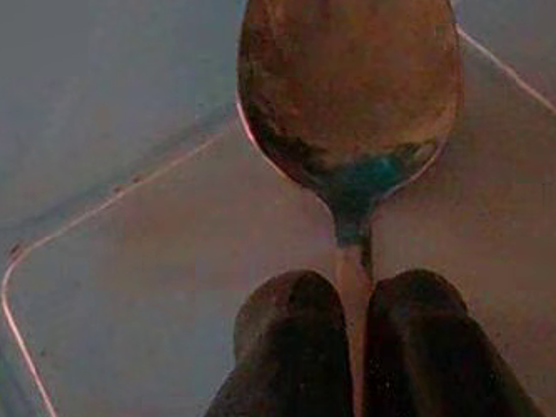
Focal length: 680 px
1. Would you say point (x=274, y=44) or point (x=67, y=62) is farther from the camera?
point (x=67, y=62)
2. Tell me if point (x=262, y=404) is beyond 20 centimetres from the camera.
no
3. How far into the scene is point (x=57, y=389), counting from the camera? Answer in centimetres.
roughly 10.2 centimetres
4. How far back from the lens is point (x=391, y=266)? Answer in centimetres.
roughly 11.8 centimetres
